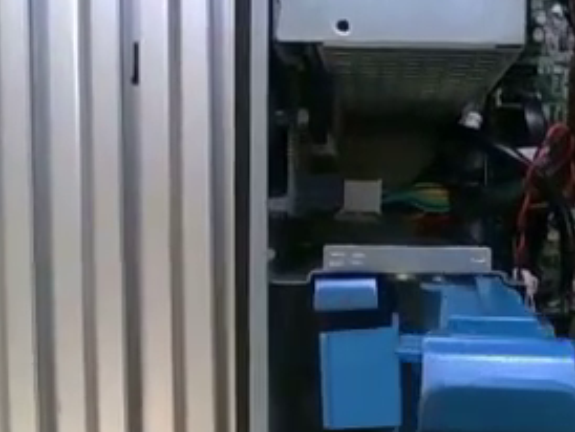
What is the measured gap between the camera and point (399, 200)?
0.281 metres

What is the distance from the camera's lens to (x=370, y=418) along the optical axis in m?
0.216

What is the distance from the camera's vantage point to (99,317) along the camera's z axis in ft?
1.251

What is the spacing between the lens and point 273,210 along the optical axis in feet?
0.735

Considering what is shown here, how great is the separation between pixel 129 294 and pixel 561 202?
19.7 cm

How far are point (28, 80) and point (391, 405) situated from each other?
24.5 centimetres

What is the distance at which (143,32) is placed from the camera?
15.14 inches

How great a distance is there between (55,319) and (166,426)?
6.8 centimetres

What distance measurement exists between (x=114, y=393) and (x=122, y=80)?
0.138 meters

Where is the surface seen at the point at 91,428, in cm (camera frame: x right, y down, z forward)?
(-8.6, 9.5, 38.0)

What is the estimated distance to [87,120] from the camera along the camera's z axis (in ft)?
1.261

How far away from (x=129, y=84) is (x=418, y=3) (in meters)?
0.204

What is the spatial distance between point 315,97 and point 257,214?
54 millimetres

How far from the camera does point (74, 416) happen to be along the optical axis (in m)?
0.381

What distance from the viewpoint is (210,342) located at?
0.378m

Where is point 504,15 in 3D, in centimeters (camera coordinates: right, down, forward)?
(5.4, -5.0, 20.6)

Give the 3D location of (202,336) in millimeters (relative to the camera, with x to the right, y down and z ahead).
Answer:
(-37, 54, 378)

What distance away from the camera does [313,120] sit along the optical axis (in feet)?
0.800
